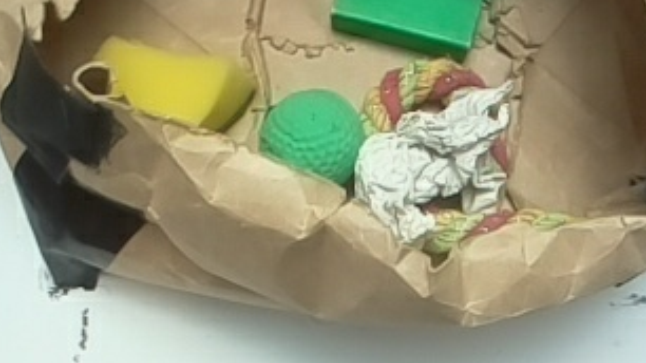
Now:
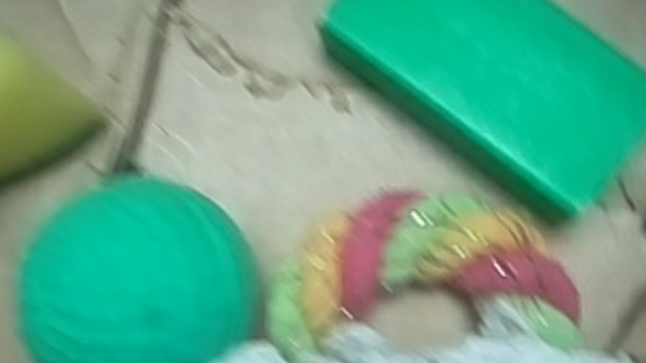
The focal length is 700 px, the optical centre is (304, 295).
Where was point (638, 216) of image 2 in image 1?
[492, 44]
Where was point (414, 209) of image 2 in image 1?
[405, 72]
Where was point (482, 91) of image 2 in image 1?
[409, 15]
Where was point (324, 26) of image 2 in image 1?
[334, 14]
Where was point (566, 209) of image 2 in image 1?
[464, 48]
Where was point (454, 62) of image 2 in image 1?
[394, 8]
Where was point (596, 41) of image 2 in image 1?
out of view
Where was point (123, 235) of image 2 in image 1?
[308, 107]
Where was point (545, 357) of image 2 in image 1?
[480, 93]
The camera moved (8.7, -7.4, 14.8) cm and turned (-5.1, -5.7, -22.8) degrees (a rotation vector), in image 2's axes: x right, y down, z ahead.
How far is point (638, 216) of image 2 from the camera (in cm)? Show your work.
Match in image 1: (492, 44)
Lens distortion: small
Without the rotation = (492, 44) rotated by (5.1, 5.7, 22.8) degrees = (678, 76)
Disparity in y = 76 - 216 = -140 px
Pixels from centre = 76 - 295 = -219 px
Depth = (focal length * move down - pixels from centre * move ahead) / disparity = (700 * (-7.4) - (-219) * 14.8) / (-140) = (-5180 - (-3241.2)) / (-140) = -1938.8 / (-140) = 13.8 cm
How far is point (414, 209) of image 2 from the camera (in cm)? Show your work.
Match in image 1: (405, 72)
Lens distortion: small
Without the rotation = (405, 72) rotated by (5.1, 5.7, 22.8) degrees = (576, 71)
Disparity in x = 576 - 414 = 162 px
Pixels from centre = 576 - 304 = 272 px
Depth = (focal length * move right - pixels from centre * move ahead) / disparity = (700 * 8.7 - 272 * 14.8) / 162 = (6090 - 4025.6) / 162 = 2064.4 / 162 = 12.7 cm
